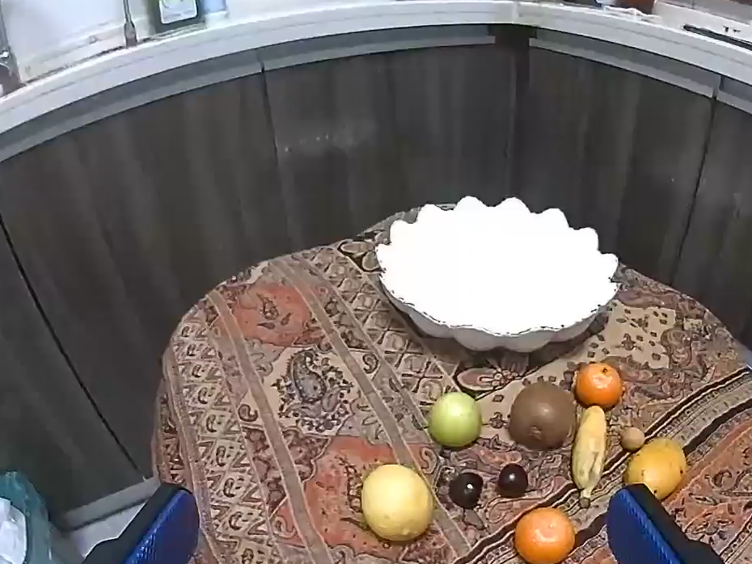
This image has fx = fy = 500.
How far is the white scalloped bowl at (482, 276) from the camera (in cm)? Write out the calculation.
Actual size ≈ 27.3 cm
Opposite edges: (382, 270), (613, 278)
Size in pixels = √((613 - 382)² + (278 - 270)²) = 231 px
Distance from the camera = focal length · actual size / size in pixels = 500 · 27.3 / 231 = 59.1 cm
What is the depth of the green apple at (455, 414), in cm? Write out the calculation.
Actual size ≈ 4.9 cm
Opposite edges: (455, 392), (455, 448)
Size in pixels = 448 - 392 = 56 px
Distance from the camera = focal length · actual size / size in pixels = 500 · 4.9 / 56 = 43.8 cm
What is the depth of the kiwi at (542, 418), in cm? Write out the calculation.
Actual size ≈ 6.0 cm
Opposite edges: (535, 448), (552, 383)
Size in pixels = √((552 - 535)² + (448 - 383)²) = 67 px
Distance from the camera = focal length · actual size / size in pixels = 500 · 6.0 / 67 = 44.8 cm
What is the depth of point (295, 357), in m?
0.538
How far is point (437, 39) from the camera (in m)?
0.667
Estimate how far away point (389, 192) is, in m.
0.796
